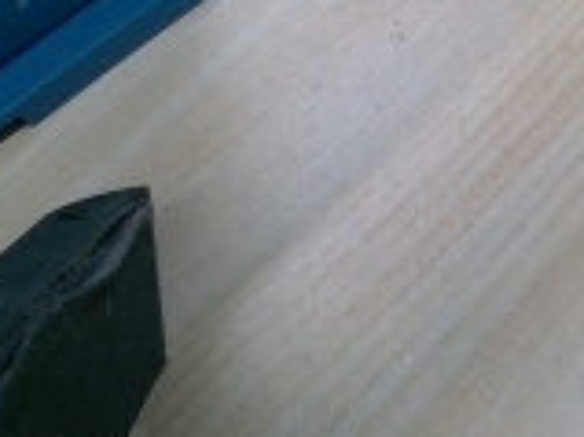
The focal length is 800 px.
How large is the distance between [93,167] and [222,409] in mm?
41

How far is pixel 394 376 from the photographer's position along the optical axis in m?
0.099

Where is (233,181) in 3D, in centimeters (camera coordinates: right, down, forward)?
(-0.8, -0.5, 11.6)

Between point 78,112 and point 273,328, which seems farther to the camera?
point 78,112

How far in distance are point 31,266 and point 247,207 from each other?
0.143 ft

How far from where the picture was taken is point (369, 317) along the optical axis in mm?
103

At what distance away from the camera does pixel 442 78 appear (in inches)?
4.70

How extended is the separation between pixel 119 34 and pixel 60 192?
2.6 cm

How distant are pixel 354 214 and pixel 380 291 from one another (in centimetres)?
1.2

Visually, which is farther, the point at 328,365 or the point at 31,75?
the point at 31,75

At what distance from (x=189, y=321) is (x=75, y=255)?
0.110ft

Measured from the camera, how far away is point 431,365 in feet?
0.326

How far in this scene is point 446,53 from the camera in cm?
12.2

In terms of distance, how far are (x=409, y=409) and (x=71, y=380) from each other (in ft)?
0.142

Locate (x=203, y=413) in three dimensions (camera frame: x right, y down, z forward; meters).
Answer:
(-0.010, 0.024, 0.101)

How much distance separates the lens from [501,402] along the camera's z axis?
9.6 centimetres

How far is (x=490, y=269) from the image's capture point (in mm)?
104

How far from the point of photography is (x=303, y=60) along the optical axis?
12.4 cm

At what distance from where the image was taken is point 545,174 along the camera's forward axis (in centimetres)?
11.0

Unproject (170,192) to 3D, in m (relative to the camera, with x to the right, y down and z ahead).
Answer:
(-0.017, -0.004, 0.116)
